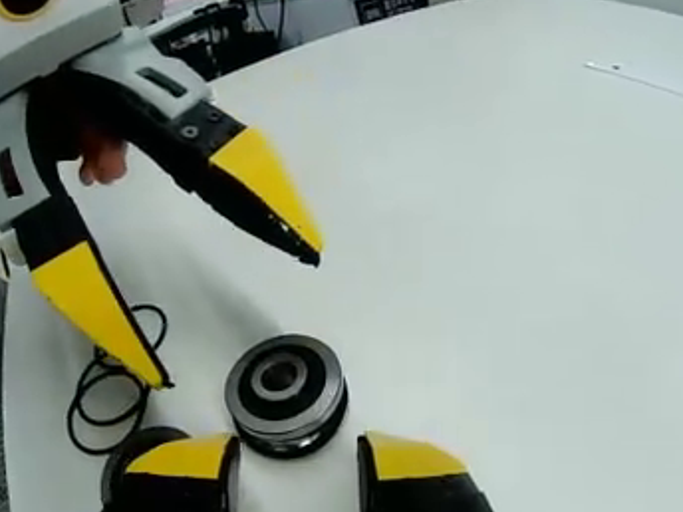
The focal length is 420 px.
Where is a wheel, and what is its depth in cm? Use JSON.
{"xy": [286, 399], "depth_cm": 12.9}
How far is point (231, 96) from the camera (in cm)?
51.6
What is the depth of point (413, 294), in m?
0.177
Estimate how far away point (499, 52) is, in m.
0.419
